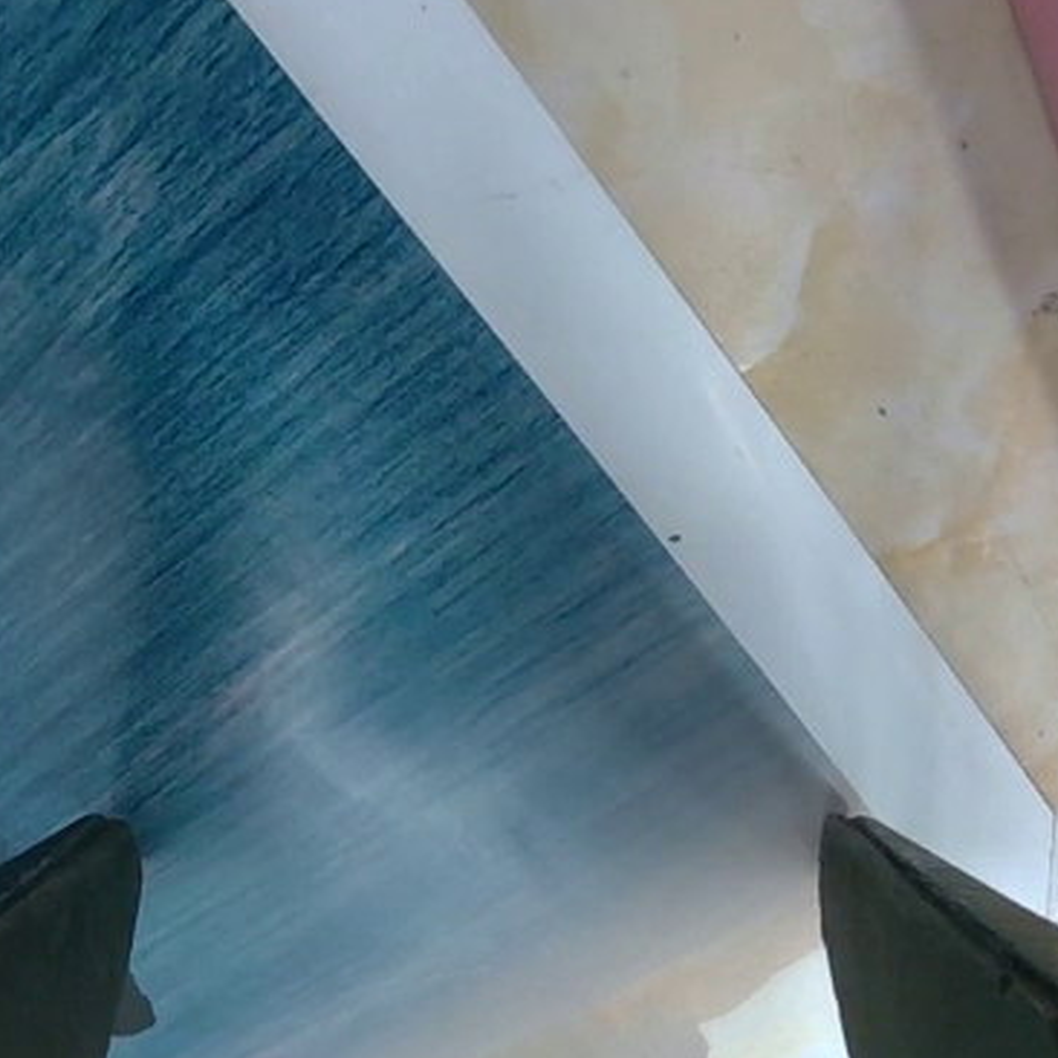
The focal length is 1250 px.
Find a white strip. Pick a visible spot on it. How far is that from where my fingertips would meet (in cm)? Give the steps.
Where the fingertips would meet: pixel (474, 839), depth ≈ 14.9 cm
White strip: pixel (397, 67), depth ≈ 11.5 cm
Forward = object depth - fingertip depth = 11.5 - 14.9 = -3.4 cm
Right of the fingertips ≈ -0.7 cm
Down from the fingertips ≈ -7.6 cm
Total distance = √(forward² + right² + down²) = √((-3.4)² + (-0.7)² + (-7.6)²) = 8.4 cm
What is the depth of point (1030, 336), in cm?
12.7
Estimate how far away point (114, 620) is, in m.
0.14
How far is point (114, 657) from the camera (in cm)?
14.4
